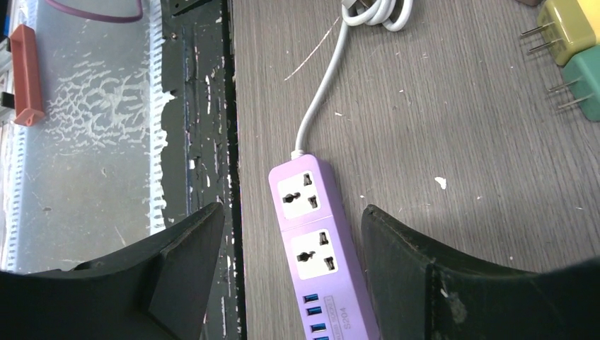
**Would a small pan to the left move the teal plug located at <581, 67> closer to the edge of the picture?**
Yes

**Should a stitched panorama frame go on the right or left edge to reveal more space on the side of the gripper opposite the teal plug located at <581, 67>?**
Left

